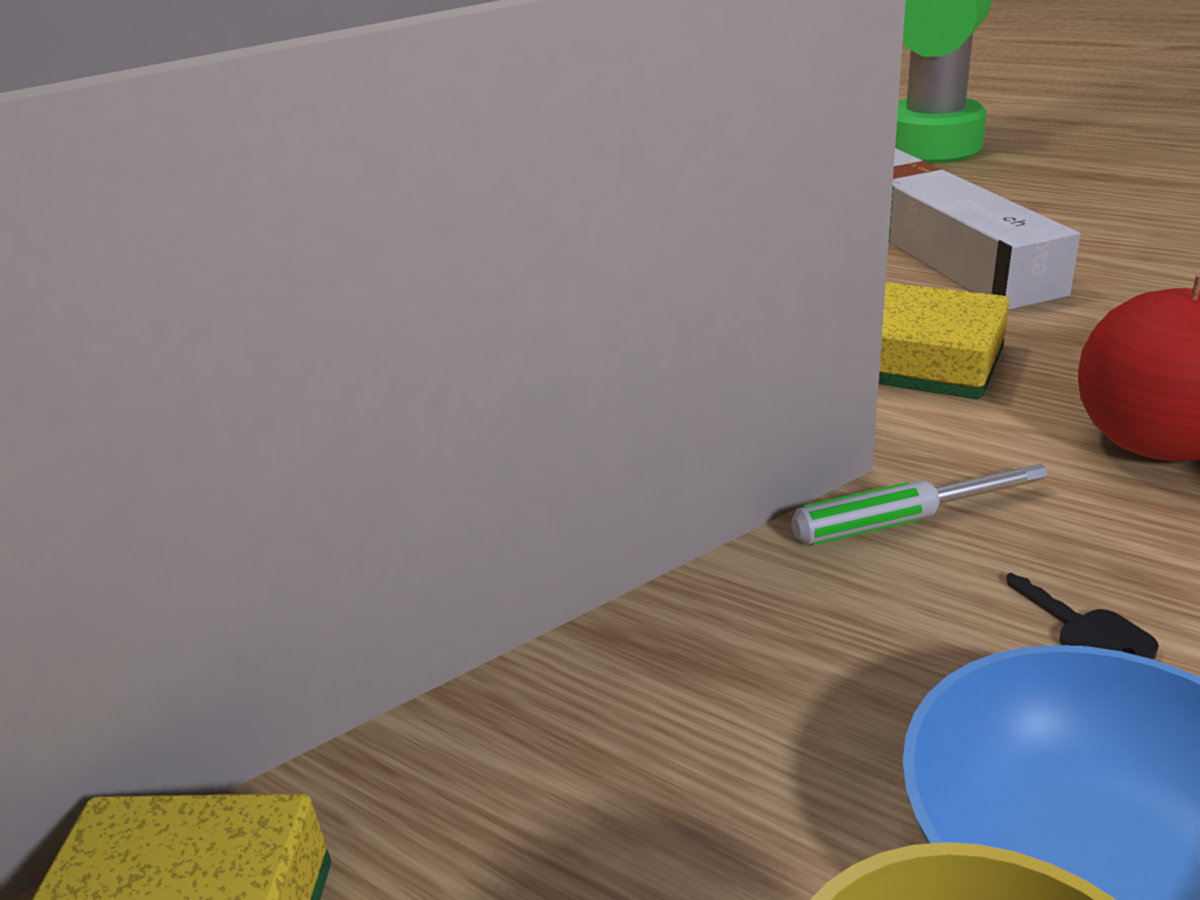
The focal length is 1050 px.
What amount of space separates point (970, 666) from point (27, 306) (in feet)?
0.920

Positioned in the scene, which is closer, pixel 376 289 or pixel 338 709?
pixel 376 289

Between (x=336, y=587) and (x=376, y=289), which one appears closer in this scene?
(x=376, y=289)

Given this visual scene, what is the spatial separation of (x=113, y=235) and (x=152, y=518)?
0.080m

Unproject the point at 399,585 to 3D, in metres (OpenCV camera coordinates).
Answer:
(-0.067, 0.045, 0.349)

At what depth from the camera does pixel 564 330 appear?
1.129 ft

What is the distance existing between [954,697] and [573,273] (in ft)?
0.580

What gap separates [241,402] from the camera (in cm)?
29.2

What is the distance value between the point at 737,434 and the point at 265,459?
186mm

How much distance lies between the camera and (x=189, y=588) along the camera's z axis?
1.006 feet

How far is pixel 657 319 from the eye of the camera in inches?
14.36

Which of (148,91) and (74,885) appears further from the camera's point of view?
(74,885)

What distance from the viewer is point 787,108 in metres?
0.359

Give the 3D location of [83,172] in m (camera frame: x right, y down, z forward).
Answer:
(-0.122, -0.065, 0.247)

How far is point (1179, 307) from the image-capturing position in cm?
43.1

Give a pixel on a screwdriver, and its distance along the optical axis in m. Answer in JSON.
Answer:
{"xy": [896, 505], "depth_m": 0.427}

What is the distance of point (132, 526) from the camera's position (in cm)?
28.9

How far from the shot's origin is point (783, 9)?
34.1cm

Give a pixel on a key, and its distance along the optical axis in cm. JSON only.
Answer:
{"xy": [1089, 624], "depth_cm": 37.4}
